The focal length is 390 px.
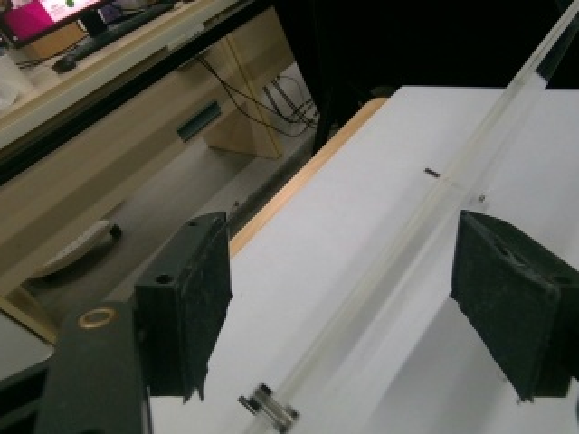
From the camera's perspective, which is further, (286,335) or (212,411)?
(286,335)

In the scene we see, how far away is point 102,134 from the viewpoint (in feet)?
4.272

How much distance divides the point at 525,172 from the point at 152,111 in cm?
127.1

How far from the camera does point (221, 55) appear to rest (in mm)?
1528

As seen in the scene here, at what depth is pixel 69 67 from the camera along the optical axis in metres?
1.257

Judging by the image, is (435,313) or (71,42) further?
(71,42)

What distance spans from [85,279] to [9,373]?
1.650ft

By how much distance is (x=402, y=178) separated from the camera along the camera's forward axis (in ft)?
1.638

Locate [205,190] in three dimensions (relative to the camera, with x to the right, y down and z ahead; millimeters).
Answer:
(-400, -125, 1891)

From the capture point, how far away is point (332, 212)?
50.0 cm

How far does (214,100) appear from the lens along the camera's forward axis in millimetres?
1568

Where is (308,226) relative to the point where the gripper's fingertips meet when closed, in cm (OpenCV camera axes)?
(1.1, 0.5, 38.4)

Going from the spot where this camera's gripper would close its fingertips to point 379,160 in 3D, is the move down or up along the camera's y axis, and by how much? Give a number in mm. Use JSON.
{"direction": "up", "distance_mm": 87}

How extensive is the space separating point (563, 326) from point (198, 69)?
5.174 ft

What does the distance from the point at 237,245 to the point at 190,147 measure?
6.161 ft

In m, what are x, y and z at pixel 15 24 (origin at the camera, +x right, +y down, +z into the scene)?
(-0.916, -0.645, 1.331)

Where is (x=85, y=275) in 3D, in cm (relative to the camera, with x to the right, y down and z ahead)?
(-88.2, 25.5, 172.3)

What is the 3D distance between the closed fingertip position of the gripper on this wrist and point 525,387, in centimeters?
5.7

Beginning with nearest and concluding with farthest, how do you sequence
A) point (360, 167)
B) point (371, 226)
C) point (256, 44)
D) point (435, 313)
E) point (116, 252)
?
point (435, 313)
point (371, 226)
point (360, 167)
point (256, 44)
point (116, 252)

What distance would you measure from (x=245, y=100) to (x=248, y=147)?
1.028 feet

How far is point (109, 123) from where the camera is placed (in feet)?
4.303

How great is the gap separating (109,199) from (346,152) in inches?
41.89

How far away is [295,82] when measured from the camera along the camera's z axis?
207.8 centimetres

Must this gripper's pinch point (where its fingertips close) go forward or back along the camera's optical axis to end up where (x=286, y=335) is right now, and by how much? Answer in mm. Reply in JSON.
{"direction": "forward", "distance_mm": 277}

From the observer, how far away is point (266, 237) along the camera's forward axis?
51.1 cm

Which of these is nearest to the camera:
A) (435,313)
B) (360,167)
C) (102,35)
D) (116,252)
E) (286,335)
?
(435,313)

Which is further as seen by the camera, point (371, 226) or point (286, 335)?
point (371, 226)
